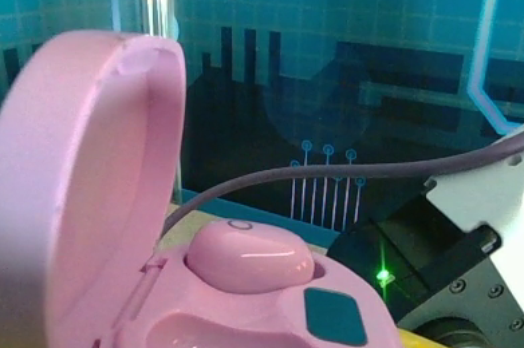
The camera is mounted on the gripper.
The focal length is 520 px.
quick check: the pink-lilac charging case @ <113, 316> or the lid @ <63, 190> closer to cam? The lid.
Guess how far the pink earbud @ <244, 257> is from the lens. 3.2 inches.
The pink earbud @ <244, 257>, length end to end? 0.8 inches.
